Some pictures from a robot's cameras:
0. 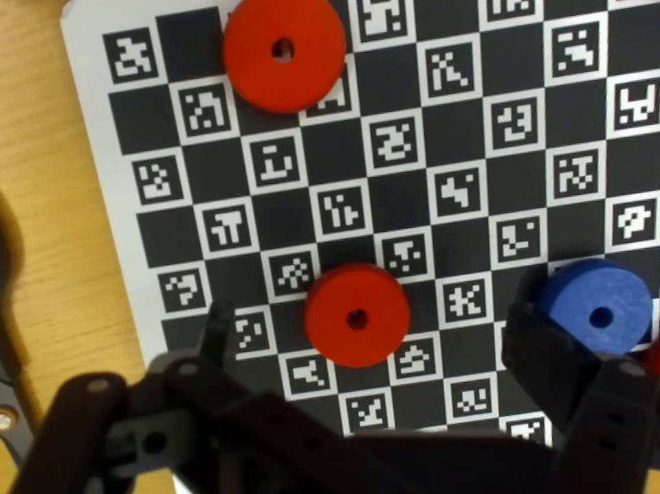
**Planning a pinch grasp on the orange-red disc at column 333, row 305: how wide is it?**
3.6 centimeters

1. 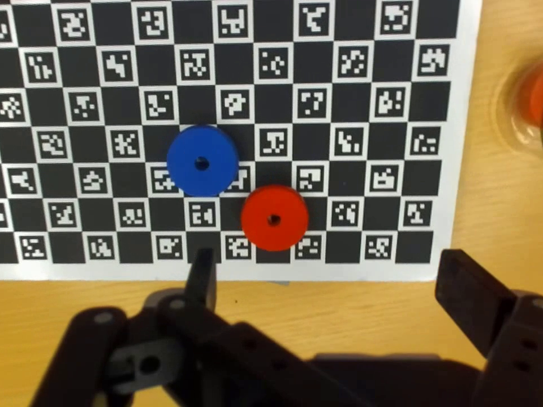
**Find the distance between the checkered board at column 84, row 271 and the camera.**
24.7 centimeters

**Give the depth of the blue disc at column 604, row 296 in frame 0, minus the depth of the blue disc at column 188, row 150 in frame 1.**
-4.3 centimeters

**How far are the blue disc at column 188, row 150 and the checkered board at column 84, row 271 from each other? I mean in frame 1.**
10.0 centimeters

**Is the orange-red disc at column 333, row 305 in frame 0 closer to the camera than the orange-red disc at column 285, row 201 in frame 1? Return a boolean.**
true

